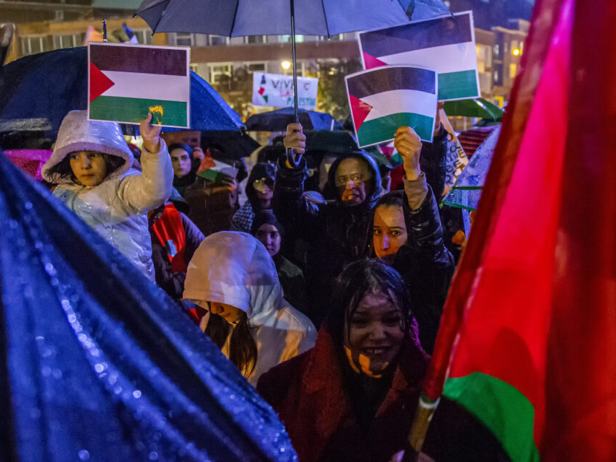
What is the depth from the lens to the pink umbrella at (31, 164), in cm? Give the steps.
Edges: (3, 153), (51, 153)
Real size across the view: about 35.3 cm
Apparent size = 51 - 3 = 48 px
Focal length: about 620 px
Distance = focal length * real size / apparent size = 620 * 35.3 / 48 = 456.0 cm
